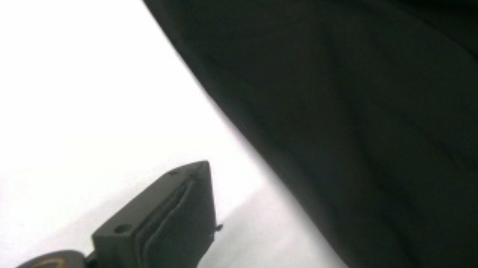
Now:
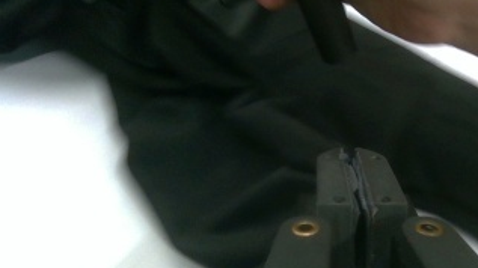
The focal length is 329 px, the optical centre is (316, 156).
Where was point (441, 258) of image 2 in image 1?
on the gripper
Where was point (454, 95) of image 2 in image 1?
out of view
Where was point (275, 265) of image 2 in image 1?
on the gripper
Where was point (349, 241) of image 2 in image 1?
on the gripper
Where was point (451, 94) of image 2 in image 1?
out of view
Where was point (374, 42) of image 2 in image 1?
out of view
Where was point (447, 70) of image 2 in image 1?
out of view
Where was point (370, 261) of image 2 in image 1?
on the gripper
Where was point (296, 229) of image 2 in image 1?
on the gripper
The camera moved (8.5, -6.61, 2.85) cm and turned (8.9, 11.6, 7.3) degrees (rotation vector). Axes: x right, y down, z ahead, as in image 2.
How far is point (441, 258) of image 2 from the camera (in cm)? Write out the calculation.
Same point in image 1: it moves with the camera, so can't triangulate
Estimated depth: about 6.2 cm
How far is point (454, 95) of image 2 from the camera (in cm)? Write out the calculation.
Same point in image 1: out of view, so can't triangulate
Estimated depth: about 31.7 cm
